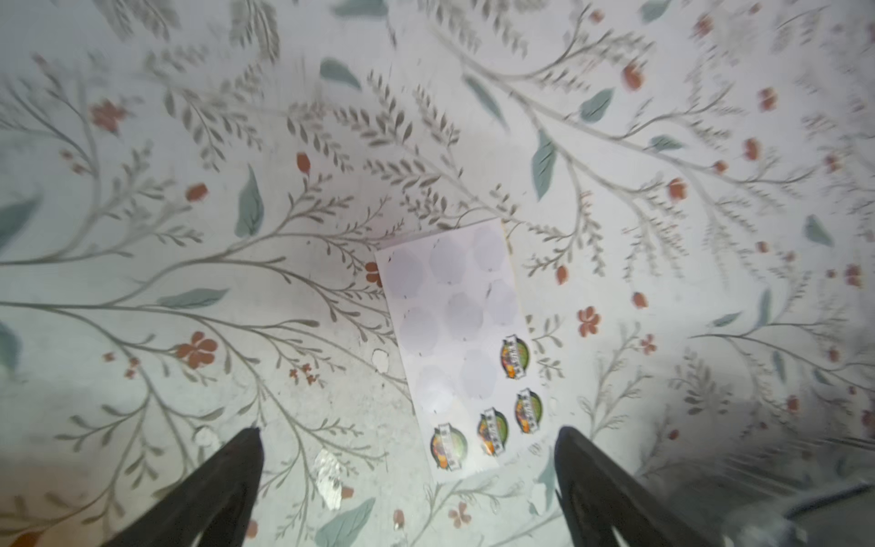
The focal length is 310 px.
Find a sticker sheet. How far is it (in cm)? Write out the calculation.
Position in the image: (478, 394)
Edge pixels: (436, 234), (496, 466)
Size in pixels = √((496 − 436)² + (466 − 234)²) = 240 px
Physical size ≈ 11.9 cm
Distance from the camera = focal length × physical size / size in pixels = 310 × 11.9 / 240 = 15.4 cm
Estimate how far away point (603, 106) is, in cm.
18.1
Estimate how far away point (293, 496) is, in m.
0.082
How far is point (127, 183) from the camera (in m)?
0.135
